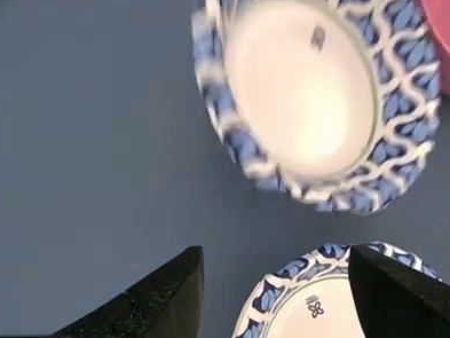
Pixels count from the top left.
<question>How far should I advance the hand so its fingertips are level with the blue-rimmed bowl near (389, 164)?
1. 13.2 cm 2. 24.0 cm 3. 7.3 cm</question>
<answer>1. 13.2 cm</answer>
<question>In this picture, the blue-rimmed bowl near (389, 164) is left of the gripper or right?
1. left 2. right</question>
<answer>2. right</answer>
